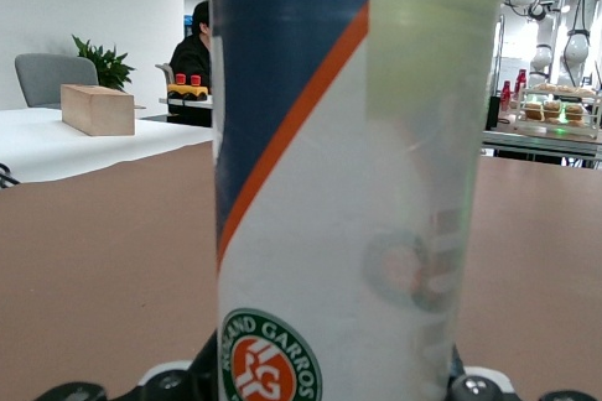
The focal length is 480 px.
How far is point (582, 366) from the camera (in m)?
0.325
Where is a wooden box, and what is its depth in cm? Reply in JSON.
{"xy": [95, 109], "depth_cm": 105.5}
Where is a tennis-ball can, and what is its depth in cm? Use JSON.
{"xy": [352, 27], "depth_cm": 8.3}
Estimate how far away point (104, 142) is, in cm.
98.9
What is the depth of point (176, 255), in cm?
45.0
